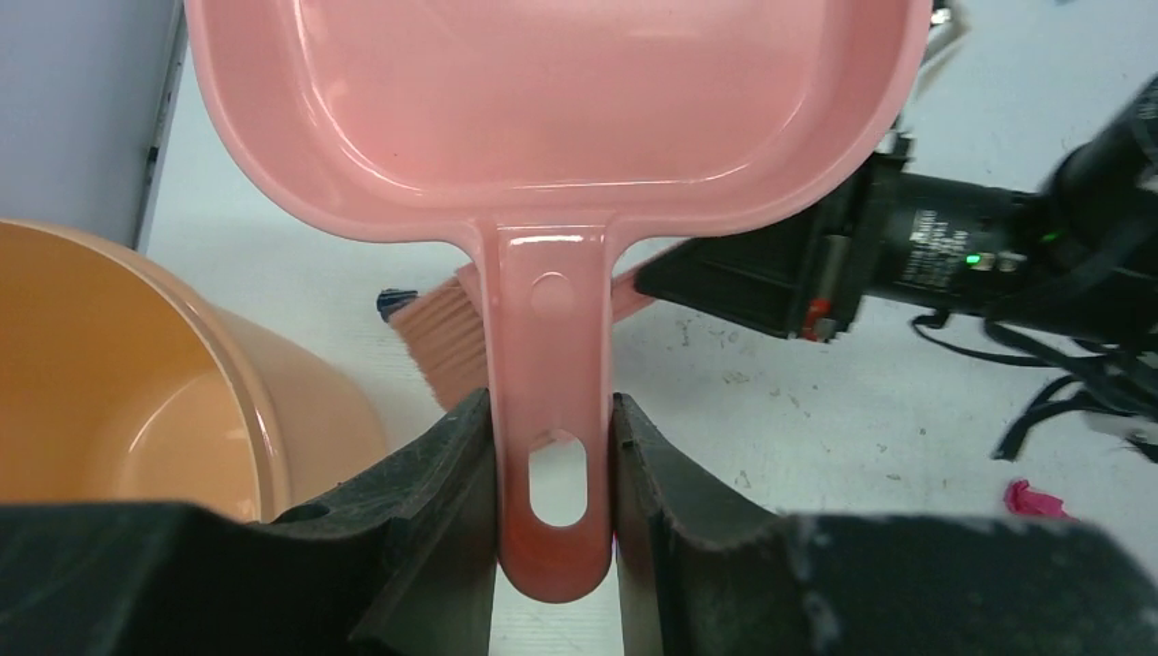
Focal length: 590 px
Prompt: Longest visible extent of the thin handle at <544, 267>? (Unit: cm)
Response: 7.7 cm

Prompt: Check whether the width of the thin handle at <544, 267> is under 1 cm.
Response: no

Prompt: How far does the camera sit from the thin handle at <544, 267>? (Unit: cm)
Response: 11.6 cm

